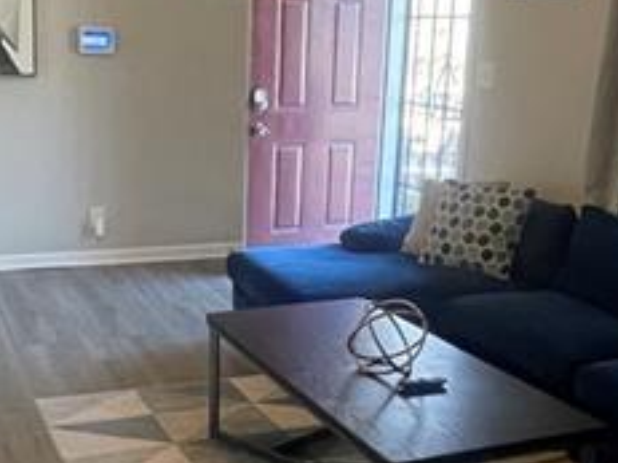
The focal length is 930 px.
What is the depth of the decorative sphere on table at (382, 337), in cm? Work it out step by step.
Edges: (402, 300), (372, 377)
True size: about 26.5 cm
Apparent size = sqrt((402 - 372)^2 + (377 - 300)^2) = 83 px
Distance = focal length * true size / apparent size = 930 * 26.5 / 83 = 296.9 cm
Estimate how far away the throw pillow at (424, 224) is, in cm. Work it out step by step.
Edges: (438, 180), (414, 258)
True size: about 38.0 cm
Apparent size = sqrt((438 - 414)^2 + (258 - 180)^2) = 82 px
Distance = focal length * true size / apparent size = 930 * 38.0 / 82 = 431.0 cm
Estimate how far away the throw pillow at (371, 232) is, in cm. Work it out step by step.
Edges: (338, 239), (410, 230)
True size: about 34.8 cm
Apparent size = sqrt((410 - 338)^2 + (239 - 230)^2) = 73 px
Distance = focal length * true size / apparent size = 930 * 34.8 / 73 = 443.3 cm
